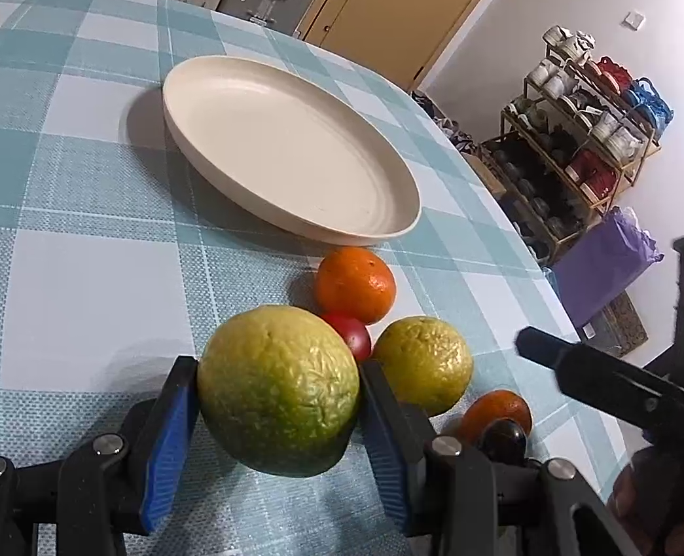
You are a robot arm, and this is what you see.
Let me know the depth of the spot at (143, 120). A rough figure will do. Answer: 10 inches
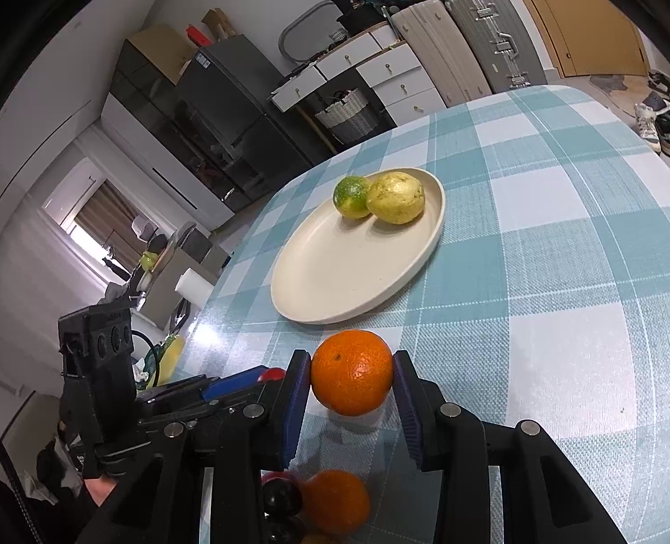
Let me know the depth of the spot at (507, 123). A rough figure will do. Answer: 11 inches
